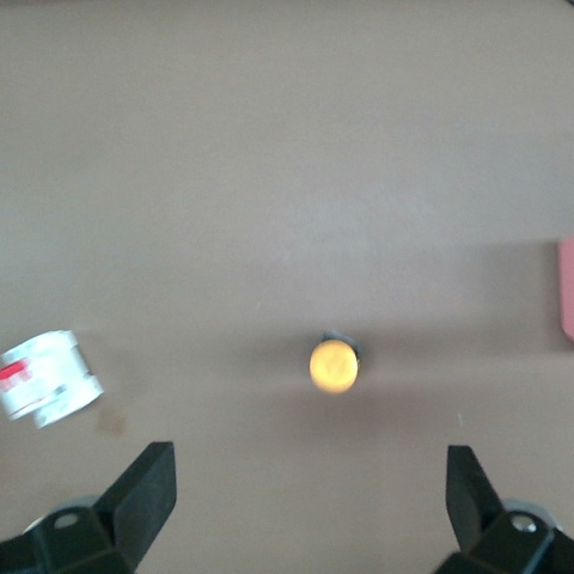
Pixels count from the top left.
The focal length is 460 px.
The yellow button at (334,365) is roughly 40 mm across.
